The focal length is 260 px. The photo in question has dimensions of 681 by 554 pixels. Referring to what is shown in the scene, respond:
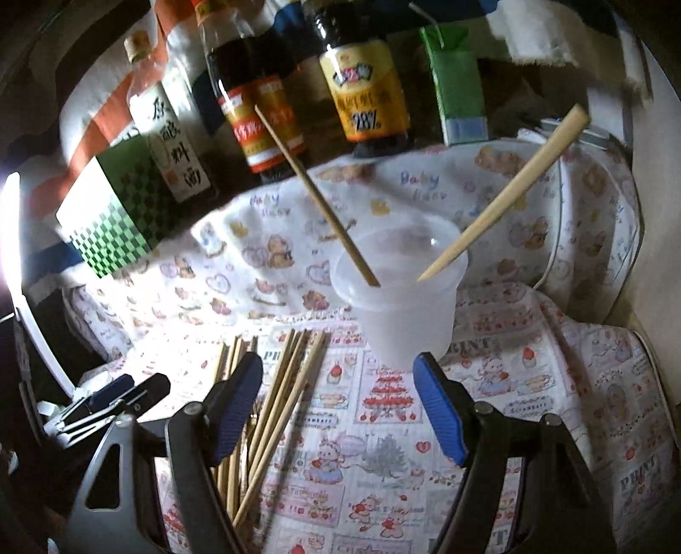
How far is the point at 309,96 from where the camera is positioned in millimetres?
202

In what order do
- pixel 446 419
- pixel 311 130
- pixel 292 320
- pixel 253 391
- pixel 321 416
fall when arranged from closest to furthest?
pixel 446 419, pixel 253 391, pixel 321 416, pixel 311 130, pixel 292 320

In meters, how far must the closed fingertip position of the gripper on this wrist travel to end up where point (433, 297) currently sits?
0.062

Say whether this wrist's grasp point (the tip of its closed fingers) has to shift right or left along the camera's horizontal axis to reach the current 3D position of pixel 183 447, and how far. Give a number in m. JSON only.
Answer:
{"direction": "left", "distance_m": 0.044}

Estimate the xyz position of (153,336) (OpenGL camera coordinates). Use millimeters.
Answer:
(-328, -85, -369)

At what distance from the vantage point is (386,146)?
0.620ft

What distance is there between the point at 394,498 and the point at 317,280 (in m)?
0.214

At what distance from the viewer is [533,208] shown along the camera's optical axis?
7.20 inches

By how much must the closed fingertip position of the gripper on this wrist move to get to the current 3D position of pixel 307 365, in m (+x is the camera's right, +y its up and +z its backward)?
(-0.031, -0.038, -0.110)

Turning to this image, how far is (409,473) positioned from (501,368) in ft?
0.364

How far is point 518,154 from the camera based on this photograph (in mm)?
156

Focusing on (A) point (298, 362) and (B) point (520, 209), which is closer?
(B) point (520, 209)

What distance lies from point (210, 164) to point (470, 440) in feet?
1.005

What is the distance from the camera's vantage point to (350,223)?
223mm

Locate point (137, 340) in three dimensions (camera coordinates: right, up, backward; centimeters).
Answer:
(-39.0, -10.2, -38.6)

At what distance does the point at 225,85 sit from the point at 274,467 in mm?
329

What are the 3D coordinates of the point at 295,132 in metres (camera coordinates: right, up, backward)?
(-0.040, 0.145, -0.211)

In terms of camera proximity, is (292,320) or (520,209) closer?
(520,209)

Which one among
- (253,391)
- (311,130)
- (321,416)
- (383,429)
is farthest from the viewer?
(311,130)

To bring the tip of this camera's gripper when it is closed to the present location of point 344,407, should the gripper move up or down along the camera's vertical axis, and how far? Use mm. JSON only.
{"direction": "down", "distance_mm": 63}

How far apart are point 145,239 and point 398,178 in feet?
0.852

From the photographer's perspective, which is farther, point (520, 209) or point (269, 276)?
point (269, 276)

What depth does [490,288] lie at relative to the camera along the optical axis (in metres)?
0.244

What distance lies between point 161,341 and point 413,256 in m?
0.398

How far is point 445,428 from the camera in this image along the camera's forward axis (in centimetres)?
7.5

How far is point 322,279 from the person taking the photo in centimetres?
26.9

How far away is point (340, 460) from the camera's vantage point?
0.165 meters
